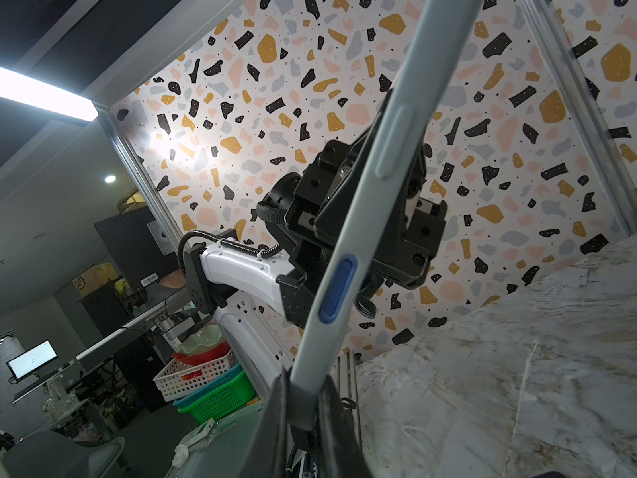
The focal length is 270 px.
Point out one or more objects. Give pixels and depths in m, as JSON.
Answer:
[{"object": "phone case", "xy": [362, 223], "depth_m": 0.073}]

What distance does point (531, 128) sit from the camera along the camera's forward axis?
670 millimetres

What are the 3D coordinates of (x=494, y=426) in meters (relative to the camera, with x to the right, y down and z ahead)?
(0.255, 0.256, 0.409)

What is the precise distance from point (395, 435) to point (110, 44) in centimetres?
275.8

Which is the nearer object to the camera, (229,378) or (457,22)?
(457,22)

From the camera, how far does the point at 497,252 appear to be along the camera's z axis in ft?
2.351

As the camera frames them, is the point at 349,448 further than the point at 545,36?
No

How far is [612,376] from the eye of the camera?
0.394 m

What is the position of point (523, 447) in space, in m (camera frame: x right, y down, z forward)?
(0.267, 0.255, 0.369)

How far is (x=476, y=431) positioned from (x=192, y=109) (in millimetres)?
915

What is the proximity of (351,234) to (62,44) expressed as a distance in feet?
8.654

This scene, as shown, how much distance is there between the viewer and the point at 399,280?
171mm

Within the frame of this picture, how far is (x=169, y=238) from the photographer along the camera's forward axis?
0.756m

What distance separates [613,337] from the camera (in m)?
0.440

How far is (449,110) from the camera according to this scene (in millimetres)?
687

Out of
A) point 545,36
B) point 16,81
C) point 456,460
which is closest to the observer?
point 456,460

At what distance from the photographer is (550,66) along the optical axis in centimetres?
63.9

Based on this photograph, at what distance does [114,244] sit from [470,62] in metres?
1.072
